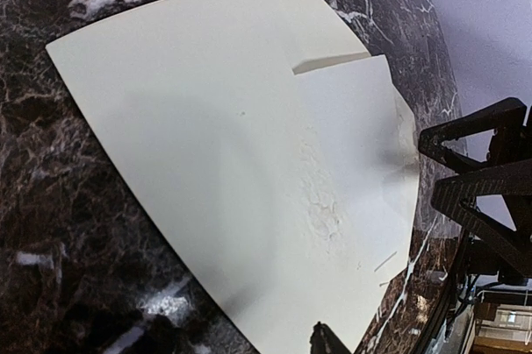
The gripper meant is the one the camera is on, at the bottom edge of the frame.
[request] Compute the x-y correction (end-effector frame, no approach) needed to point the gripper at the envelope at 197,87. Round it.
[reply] left 2 cm; up 8 cm
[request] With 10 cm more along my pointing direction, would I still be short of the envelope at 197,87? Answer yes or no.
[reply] no
